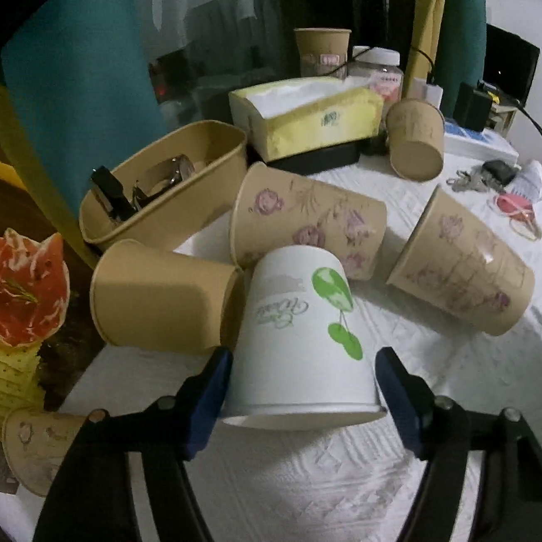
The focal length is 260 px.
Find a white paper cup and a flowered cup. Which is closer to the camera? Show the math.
White paper cup: pixel (302, 333), depth: about 9.6 cm
Flowered cup: pixel (310, 221), depth: about 12.9 cm
Comparison: 9.6 < 12.9
Closer: white paper cup
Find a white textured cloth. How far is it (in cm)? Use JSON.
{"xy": [347, 471], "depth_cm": 11.4}
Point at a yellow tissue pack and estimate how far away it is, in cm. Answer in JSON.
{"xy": [306, 117], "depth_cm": 17.4}
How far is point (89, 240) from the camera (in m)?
0.137
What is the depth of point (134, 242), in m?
0.143
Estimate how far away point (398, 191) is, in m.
0.226
